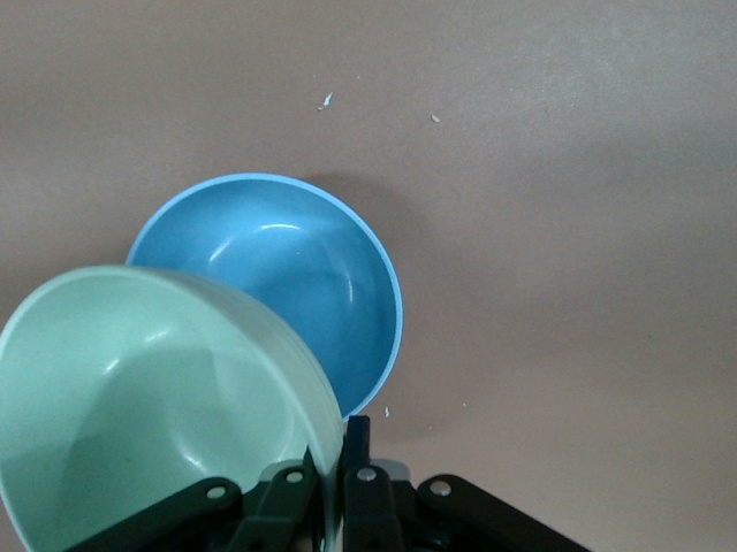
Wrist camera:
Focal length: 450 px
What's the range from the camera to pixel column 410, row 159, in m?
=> 0.240 meters.
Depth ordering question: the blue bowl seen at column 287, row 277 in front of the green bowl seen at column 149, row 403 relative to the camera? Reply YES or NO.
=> NO.
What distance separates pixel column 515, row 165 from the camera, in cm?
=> 23.9 centimeters.
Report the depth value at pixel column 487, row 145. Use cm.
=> 23.7 centimeters.
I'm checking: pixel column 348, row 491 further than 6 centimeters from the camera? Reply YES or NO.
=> YES.
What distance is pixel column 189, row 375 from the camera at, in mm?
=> 174 millimeters.
